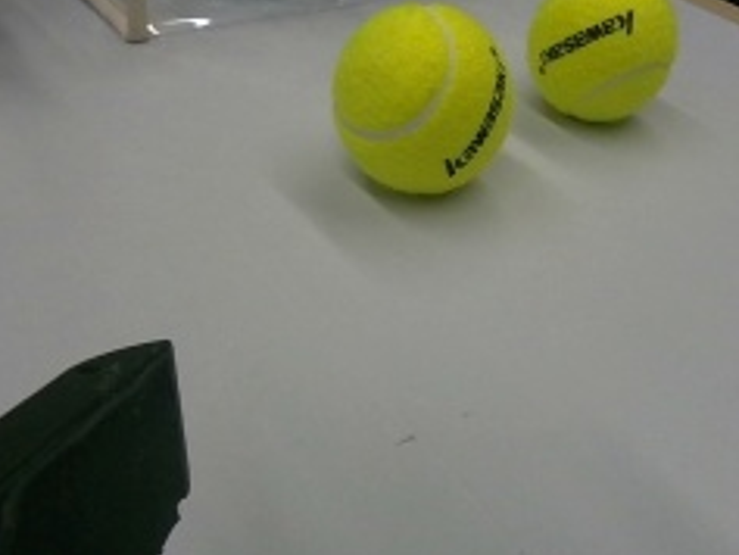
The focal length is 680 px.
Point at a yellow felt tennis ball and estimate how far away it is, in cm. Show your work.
Pixel: (419, 88)
Edges: (424, 7), (424, 191)
Size in pixels = 191 − 7 = 184 px
Physical size ≈ 6.0 cm
Depth = focal length × physical size / size in pixels = 680 × 6.0 / 184 = 22.2 cm
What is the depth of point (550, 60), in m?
0.293
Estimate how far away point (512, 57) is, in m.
0.364
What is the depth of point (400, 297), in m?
0.220
